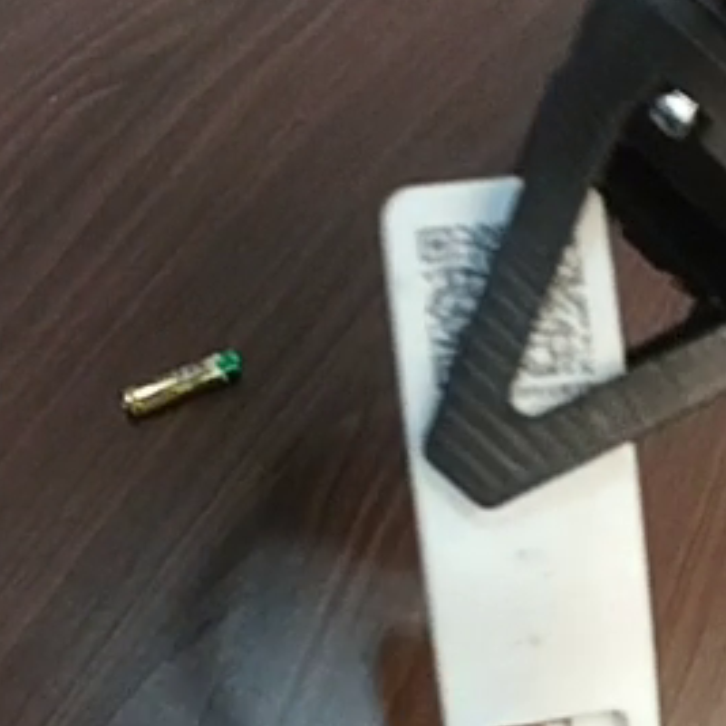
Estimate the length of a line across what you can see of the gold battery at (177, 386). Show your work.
Physical size ≈ 4.3 cm
Edges: (126, 407), (240, 361)
Size in pixels = √((240 - 126)² + (407 - 361)²) = 123 px
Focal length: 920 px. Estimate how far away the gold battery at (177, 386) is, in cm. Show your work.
Depth = focal length · physical size / size in pixels = 920 · 4.3 / 123 = 32.2 cm
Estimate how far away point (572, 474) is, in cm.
14.1
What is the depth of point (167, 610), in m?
0.270
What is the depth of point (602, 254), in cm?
13.8
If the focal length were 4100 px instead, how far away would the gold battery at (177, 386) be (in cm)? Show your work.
Depth = focal length · physical size / size in pixels = 4100 · 4.3 / 123 = 143.3 cm
